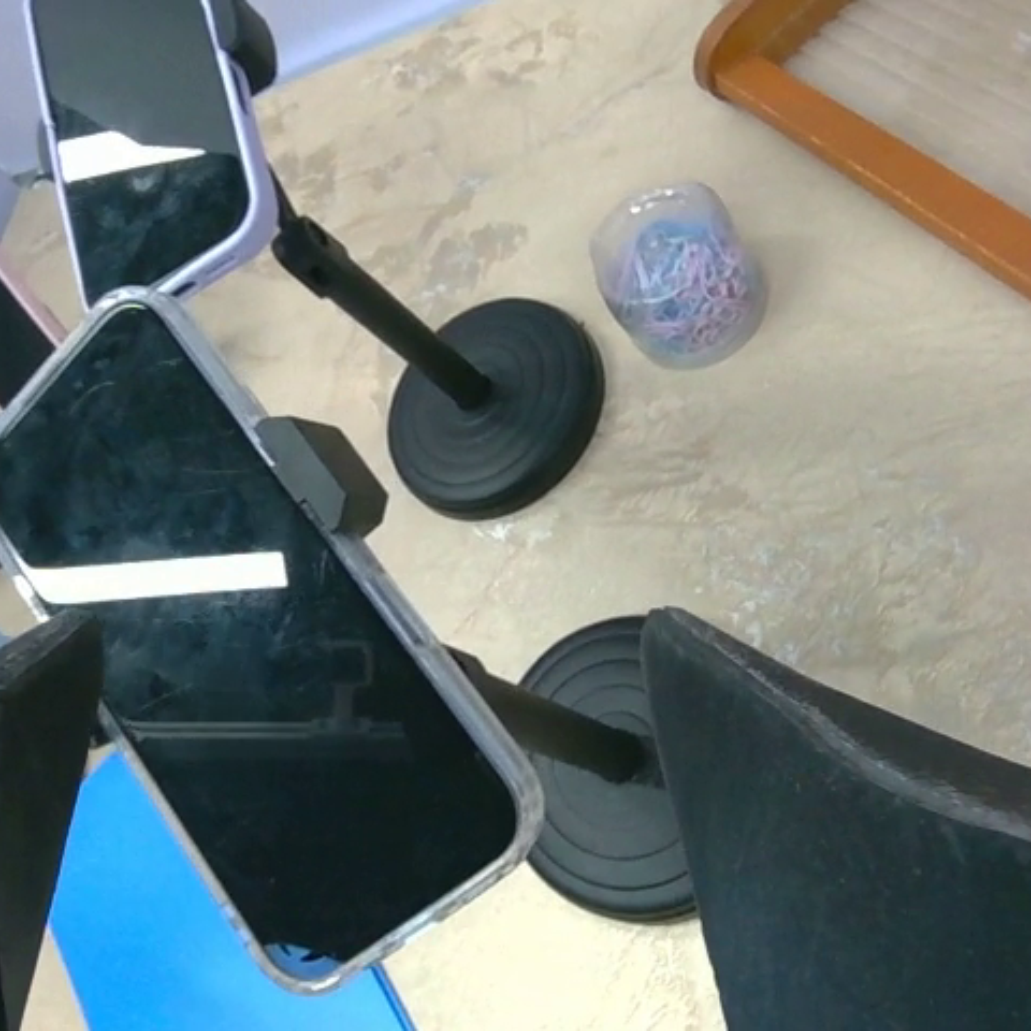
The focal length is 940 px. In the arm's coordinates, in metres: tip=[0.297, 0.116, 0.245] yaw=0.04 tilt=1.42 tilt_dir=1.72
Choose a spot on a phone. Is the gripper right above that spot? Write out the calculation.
Phone: at (334, 767)
Where the gripper would land: (792, 831)
Gap right in the picture ≈ -0.040 m
Gap up in the picture ≈ -0.009 m (as if seen from straight overhead; perspective puts the point's pixel above the landing spot)
Picture right, in the arm's axes = (cos(yaw), sin(yaw)) = (cos(0.04), sin(0.04)) = (0.999, 0.040)
Picture up, in the arm's axes = (-sin(yaw), cos(yaw)) = (-0.040, 0.999)
Move = gap right · picture right + gap up · picture up = -0.040 · (0.999, 0.040) + (-0.009) · (-0.040, 0.999) = (-0.040, -0.011) m
Target = tip + move = (0.297, 0.116) + (-0.040, -0.011) = (0.257, 0.105) m
Length of the move = √((-0.040)² + (-0.011)²) = 0.041 m
Lined up (within 0.02 m)? 0.041 ≥ 0.02, so no
